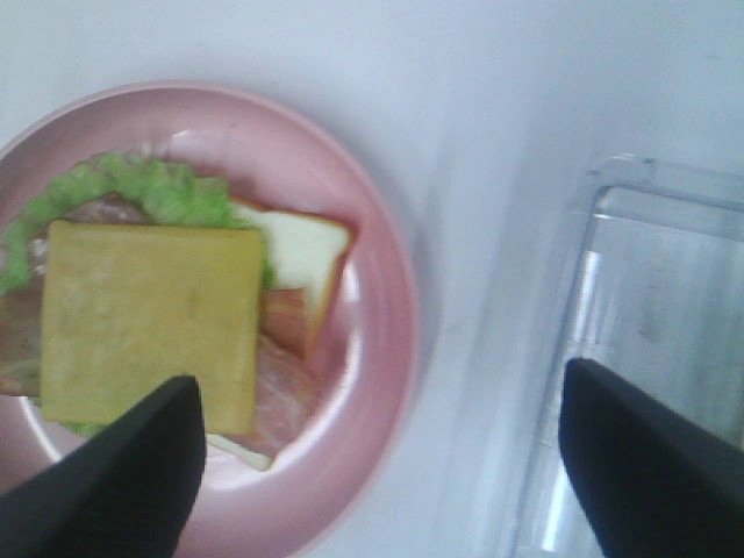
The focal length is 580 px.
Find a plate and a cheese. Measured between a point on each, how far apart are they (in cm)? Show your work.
Plate: pixel (280, 162), depth ~ 25.8 cm
Cheese: pixel (148, 305), depth ~ 23.1 cm
Difference in the image plane ~ 7.8 cm
Depth difference = 25.8 - 23.1 = 2.7 cm
Distance = sqrt(difference in the image plane**2 + depth difference**2) = sqrt(7.8**2 + 2.7**2) = 8.3 cm
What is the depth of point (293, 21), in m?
0.265
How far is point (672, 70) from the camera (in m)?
0.265
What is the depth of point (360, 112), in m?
0.266
